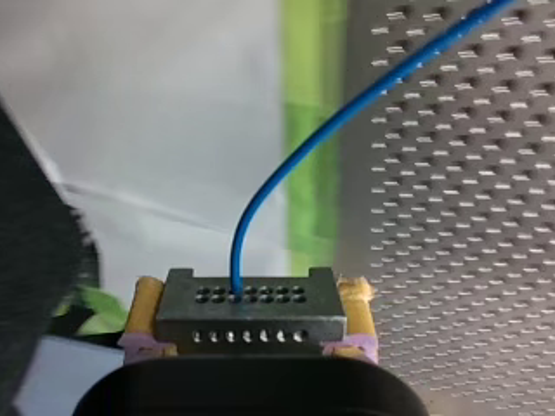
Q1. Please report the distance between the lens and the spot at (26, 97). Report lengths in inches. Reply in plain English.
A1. The spot at (26, 97) appears at a camera distance of 19.0 inches.

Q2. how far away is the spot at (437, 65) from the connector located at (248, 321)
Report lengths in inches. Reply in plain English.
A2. The connector located at (248, 321) and the spot at (437, 65) sit about 9.9 inches from each other.

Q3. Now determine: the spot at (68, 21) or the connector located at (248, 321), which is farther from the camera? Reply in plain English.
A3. Of the spot at (68, 21) and the connector located at (248, 321), the camera is farther from the spot at (68, 21).

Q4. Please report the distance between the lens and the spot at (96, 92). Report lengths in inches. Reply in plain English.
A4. The distance from the camera to the spot at (96, 92) is 17.2 inches.

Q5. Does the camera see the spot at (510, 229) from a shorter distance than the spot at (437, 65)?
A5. no

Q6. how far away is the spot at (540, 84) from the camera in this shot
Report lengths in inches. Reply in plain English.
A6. Measured from the camera, the spot at (540, 84) is 12.0 inches away.

